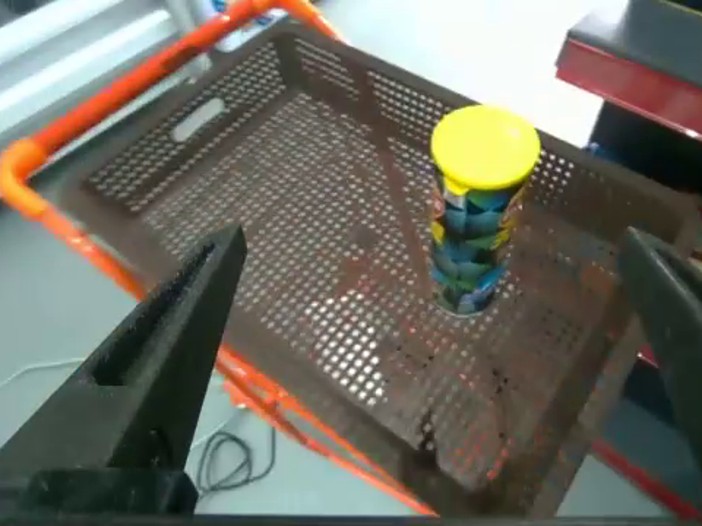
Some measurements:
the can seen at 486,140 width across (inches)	2.5
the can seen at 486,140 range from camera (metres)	0.331
